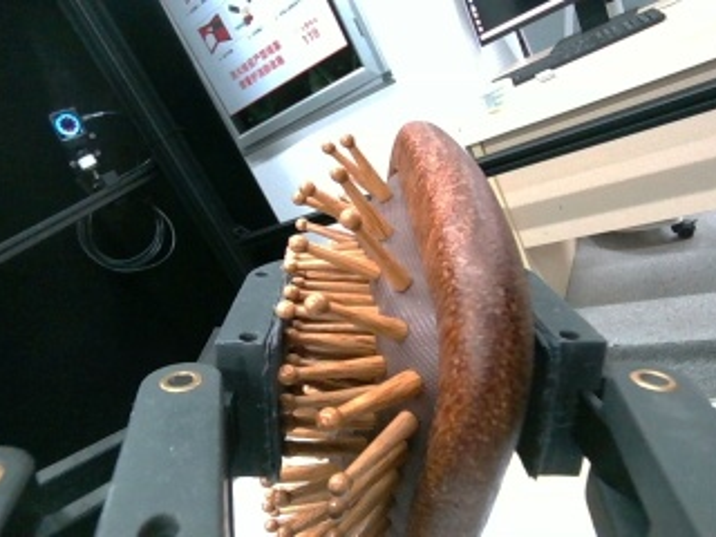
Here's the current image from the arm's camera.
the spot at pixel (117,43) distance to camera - 125 cm
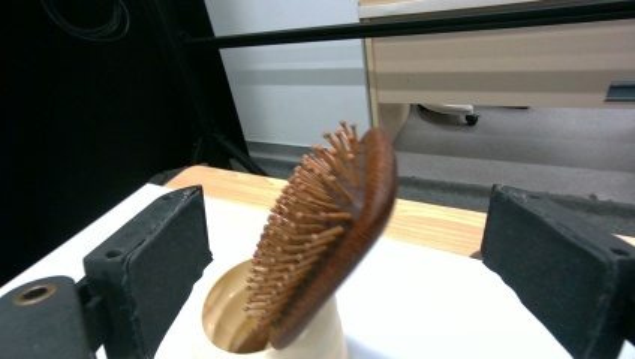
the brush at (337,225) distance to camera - 13 cm
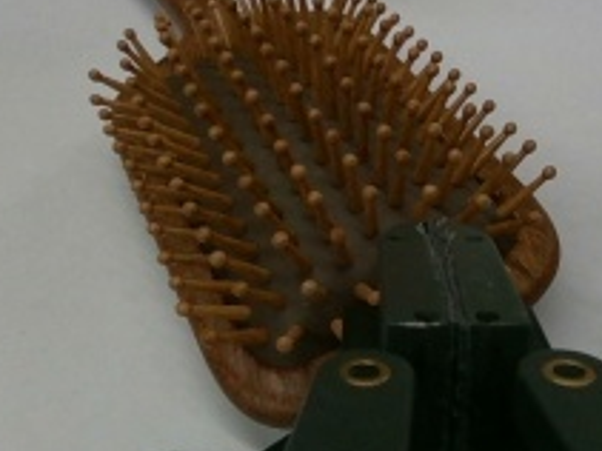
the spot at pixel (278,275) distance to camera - 12 cm
